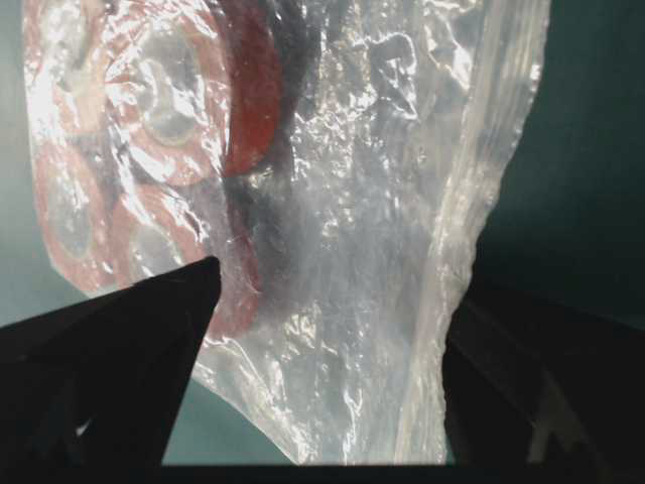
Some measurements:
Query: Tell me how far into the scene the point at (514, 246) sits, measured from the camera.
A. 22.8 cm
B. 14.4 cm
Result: B
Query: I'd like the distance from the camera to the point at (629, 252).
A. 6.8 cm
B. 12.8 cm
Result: B
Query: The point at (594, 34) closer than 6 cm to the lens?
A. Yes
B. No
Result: B
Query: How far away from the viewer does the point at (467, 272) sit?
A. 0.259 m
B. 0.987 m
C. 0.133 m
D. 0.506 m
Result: C
